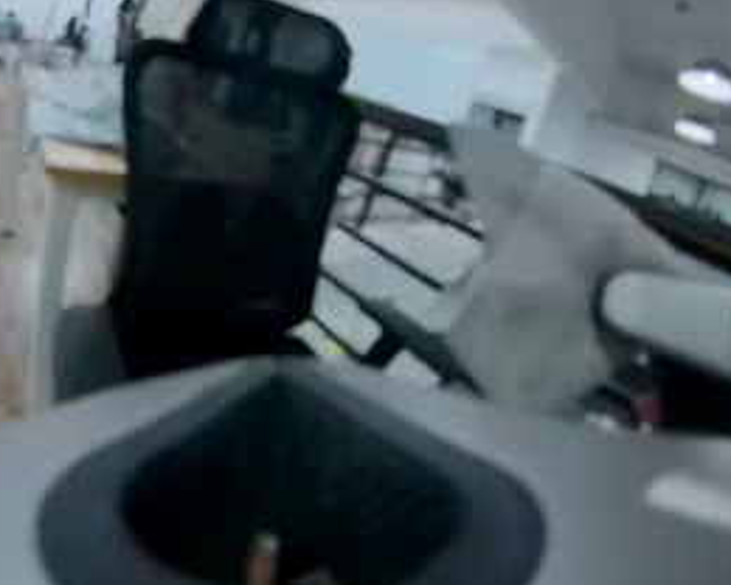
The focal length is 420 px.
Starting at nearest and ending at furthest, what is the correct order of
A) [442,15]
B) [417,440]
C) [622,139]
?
[417,440] < [442,15] < [622,139]

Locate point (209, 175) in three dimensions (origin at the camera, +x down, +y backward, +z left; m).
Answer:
(-0.201, -0.701, 0.278)

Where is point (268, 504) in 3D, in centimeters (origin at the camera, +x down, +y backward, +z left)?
(5.8, -11.4, 2.4)

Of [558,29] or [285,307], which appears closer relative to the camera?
[285,307]

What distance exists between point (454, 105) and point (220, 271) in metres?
5.22

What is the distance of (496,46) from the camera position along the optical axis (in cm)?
477.8

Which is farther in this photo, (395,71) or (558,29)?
(395,71)

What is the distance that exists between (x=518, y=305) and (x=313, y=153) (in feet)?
2.43

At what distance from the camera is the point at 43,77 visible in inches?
35.95

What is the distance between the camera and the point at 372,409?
9.7 centimetres

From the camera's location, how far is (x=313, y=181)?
857 millimetres

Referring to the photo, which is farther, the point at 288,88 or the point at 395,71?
the point at 395,71

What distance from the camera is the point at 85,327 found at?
0.48m

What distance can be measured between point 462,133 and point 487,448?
0.489 ft

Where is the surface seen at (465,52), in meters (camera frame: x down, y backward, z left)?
(-2.949, -4.839, -1.401)

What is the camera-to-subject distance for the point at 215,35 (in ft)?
1.98

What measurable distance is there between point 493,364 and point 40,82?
1306mm

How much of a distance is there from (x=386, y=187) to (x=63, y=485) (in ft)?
4.02

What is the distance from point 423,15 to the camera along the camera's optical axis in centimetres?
486.9

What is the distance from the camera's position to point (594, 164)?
6516mm

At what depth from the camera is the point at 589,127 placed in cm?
629.0

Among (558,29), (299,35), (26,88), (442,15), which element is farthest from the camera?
(442,15)

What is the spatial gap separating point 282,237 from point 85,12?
11.085 ft
